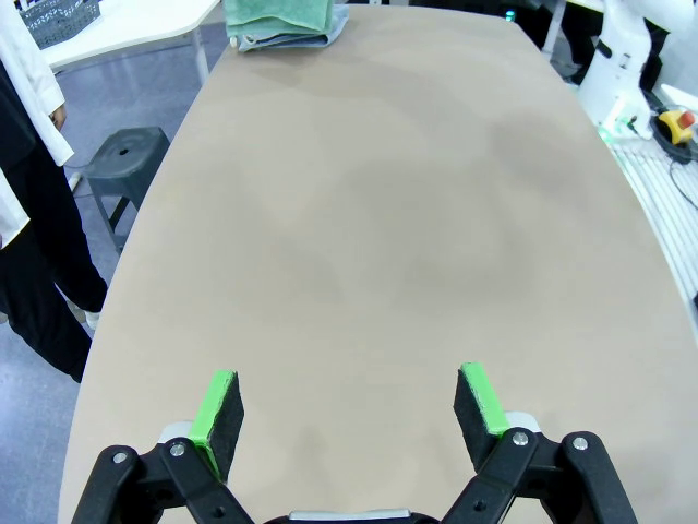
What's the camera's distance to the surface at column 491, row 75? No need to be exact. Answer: 55 centimetres.
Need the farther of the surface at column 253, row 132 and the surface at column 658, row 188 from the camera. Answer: The surface at column 658, row 188.
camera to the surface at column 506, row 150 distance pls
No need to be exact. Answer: 44 centimetres.
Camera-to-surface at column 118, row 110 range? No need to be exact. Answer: 206 centimetres.
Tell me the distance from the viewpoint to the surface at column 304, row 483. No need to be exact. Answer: 24 centimetres.
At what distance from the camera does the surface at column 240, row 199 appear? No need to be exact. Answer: 39 centimetres.
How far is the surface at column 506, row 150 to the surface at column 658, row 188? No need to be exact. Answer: 48 centimetres.
